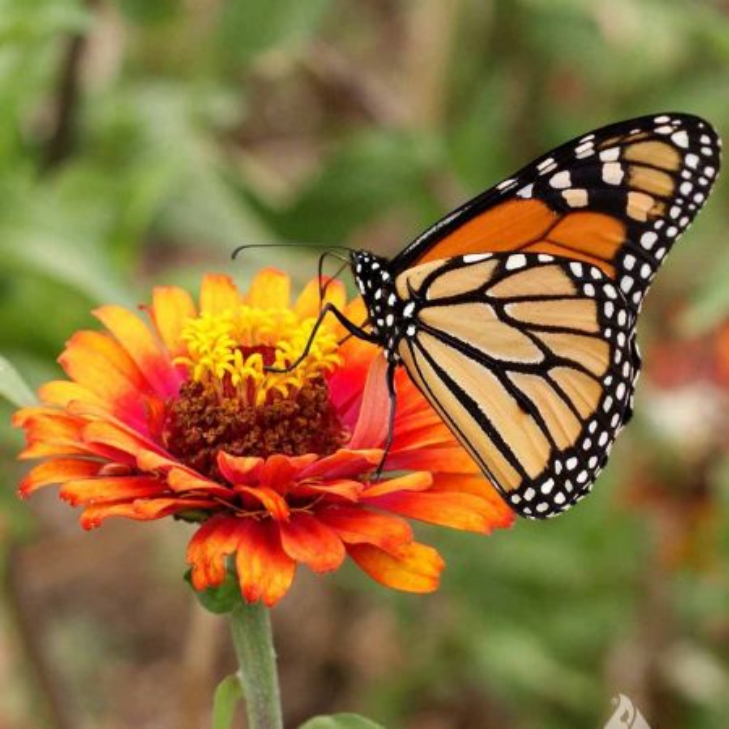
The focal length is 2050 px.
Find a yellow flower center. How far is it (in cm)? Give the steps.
Position in the image: (253, 389)
Edges: (162, 426), (337, 353)
Apparent span = sqrt((337 - 162)**2 + (426 - 353)**2) = 190 px
Real span ~ 2.9 cm
Distance = focal length * real span / apparent span = 2050 * 2.9 / 190 = 31.3 cm
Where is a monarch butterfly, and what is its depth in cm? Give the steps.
Position in the image: (540, 302)
Edges: (459, 438), (663, 114)
Apparent span = sqrt((663 - 459)**2 + (438 - 114)**2) = 383 px
Real span ~ 6.2 cm
Distance = focal length * real span / apparent span = 2050 * 6.2 / 383 = 33.2 cm
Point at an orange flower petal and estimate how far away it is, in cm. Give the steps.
Position in the image: (441, 509)
Edges: (368, 499), (493, 515)
Apparent span = sqrt((493 - 368)**2 + (515 - 499)**2) = 126 px
Real span ~ 1.7 cm
Distance = focal length * real span / apparent span = 2050 * 1.7 / 126 = 27.7 cm
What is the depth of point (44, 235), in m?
0.376
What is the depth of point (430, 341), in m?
0.336
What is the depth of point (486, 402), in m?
0.335
